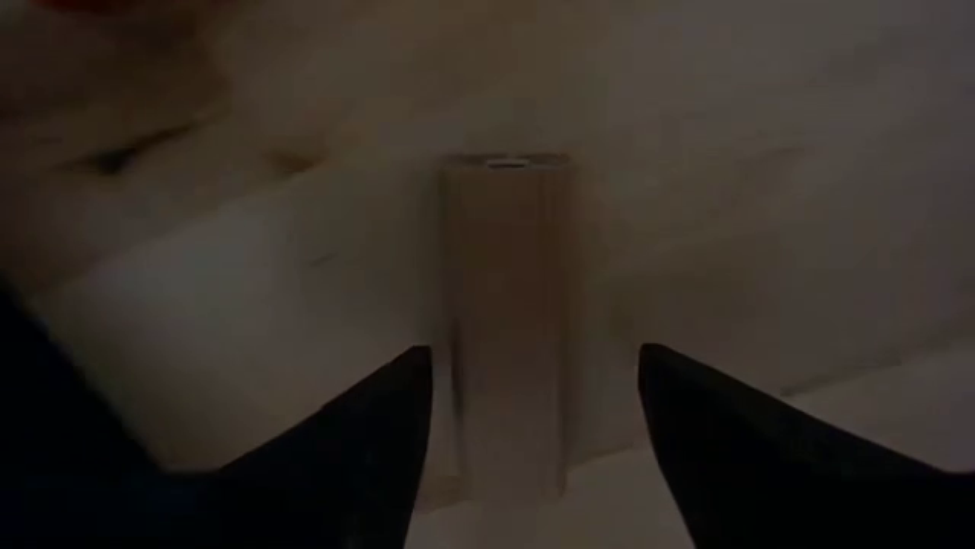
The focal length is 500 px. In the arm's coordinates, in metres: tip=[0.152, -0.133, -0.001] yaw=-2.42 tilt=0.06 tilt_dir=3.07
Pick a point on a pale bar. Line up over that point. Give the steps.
Pale bar: pixel (508, 319)
Spot straight below the gripper: (533, 352)
Offset right in the image ≈ -0.006 m
Offset up in the image ≈ 0.008 m
Image right, in the arm's axes = (cos(yaw), sin(yaw)) = (cos(-2.42), sin(-2.42)) = (-0.751, -0.661)
Image up, in the arm's axes = (-sin(yaw), cos(yaw)) = (0.661, -0.751)
Move = offset right × image right + offset up × image up = -0.006 × (-0.751, -0.661) + 0.008 × (0.661, -0.751) = (0.010, -0.002) m
New position = tip + move = (0.152, -0.133) + (0.010, -0.002) = (0.162, -0.135) m
Length of the move = √(0.010² + (-0.002)²) = 0.010 m
Lined up already (within 0.02 m)? 0.010 < 0.02, so yes
